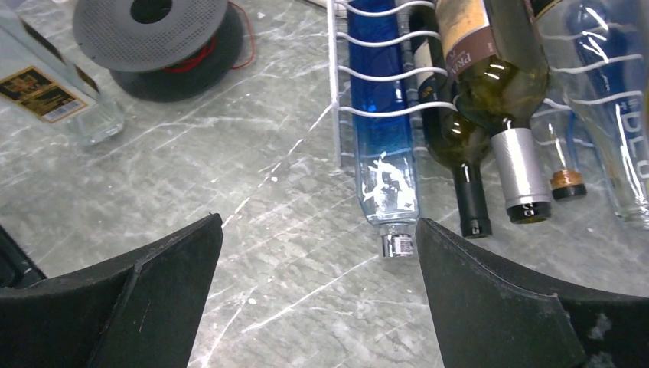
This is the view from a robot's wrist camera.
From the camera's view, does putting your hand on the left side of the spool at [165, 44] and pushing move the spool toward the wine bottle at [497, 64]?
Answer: yes
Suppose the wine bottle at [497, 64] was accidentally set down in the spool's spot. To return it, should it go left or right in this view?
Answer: right
